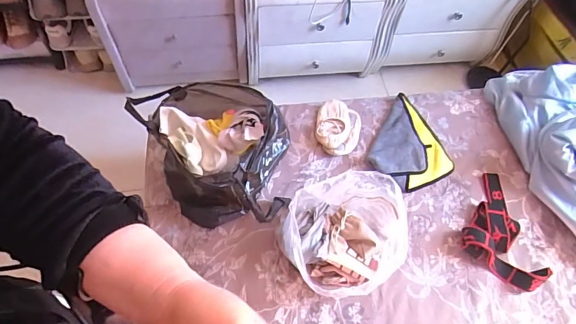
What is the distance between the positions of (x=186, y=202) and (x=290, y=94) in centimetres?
95.8

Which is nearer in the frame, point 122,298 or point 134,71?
point 122,298

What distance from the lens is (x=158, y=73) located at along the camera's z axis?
4.760 feet

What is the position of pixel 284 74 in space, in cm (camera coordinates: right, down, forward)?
(-1.3, -34.3, 150.1)

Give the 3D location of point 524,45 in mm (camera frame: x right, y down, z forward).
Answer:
(893, -441, 1452)

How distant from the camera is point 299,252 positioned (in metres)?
0.606

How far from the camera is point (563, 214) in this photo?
88.4cm

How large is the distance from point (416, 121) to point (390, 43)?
545mm

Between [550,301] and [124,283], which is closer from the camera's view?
[124,283]

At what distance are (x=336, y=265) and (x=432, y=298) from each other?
22.5 cm

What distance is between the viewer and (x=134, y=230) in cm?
29.1

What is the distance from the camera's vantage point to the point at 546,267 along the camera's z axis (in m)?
0.817

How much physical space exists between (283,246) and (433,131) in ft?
1.738

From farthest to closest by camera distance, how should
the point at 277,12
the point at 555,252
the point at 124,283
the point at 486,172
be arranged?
the point at 277,12, the point at 486,172, the point at 555,252, the point at 124,283

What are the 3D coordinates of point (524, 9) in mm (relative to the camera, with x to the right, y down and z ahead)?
(856, -551, 1388)

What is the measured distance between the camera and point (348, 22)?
1.319m

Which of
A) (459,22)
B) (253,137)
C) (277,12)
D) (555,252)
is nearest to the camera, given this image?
(253,137)

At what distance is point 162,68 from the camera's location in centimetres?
142.3

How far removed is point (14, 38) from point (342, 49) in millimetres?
1204

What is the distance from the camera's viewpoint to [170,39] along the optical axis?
129.6cm

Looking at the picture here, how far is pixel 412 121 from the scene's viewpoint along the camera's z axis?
1008 millimetres

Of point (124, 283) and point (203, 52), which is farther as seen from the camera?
point (203, 52)

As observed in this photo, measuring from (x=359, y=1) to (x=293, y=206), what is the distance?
91.3 cm
